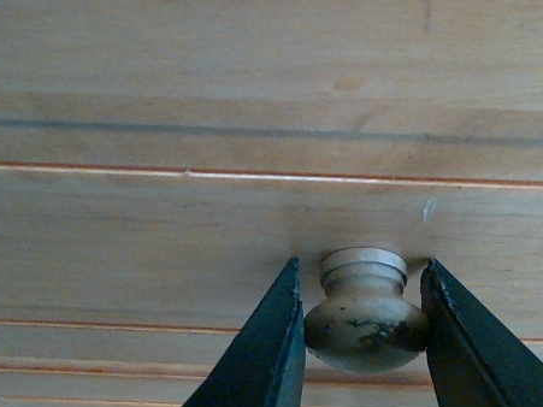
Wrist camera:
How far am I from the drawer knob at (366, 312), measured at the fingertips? roughly 1.6 centimeters
